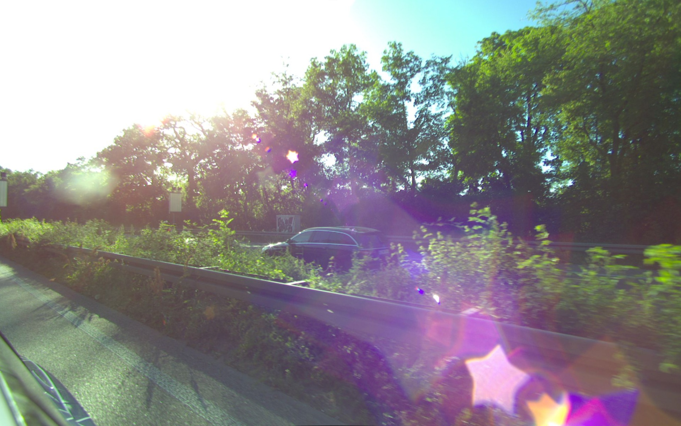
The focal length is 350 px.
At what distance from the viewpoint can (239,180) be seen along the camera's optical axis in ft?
90.5

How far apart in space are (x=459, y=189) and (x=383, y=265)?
12.7 m

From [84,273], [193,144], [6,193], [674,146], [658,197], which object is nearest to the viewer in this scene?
[84,273]

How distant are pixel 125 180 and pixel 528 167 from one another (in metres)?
48.6

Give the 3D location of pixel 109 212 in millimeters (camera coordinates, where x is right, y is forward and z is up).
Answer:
(-35685, 56026, -93)

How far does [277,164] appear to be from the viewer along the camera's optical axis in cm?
2630

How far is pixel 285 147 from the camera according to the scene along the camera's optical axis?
25.8 meters

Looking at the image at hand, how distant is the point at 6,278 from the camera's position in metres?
9.29

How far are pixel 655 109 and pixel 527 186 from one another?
234 inches

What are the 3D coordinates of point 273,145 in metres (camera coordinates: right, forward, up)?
(-4.91, 27.99, 5.07)

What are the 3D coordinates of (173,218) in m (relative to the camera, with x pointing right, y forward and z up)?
(-19.68, 43.15, -0.75)

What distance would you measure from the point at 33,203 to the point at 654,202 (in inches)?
4051

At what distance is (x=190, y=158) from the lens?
37.8 metres

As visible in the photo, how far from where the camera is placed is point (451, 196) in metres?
20.7

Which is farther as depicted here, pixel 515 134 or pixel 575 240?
pixel 515 134

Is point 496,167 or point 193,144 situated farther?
point 193,144

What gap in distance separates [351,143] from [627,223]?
14437 mm

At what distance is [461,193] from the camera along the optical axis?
20606 mm

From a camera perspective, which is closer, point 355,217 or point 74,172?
point 355,217

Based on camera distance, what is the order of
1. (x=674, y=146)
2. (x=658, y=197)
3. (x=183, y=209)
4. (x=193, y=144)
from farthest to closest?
1. (x=183, y=209)
2. (x=193, y=144)
3. (x=674, y=146)
4. (x=658, y=197)

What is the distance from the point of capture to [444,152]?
18093 millimetres

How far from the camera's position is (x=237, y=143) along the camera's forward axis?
113ft

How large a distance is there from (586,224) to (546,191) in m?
2.20
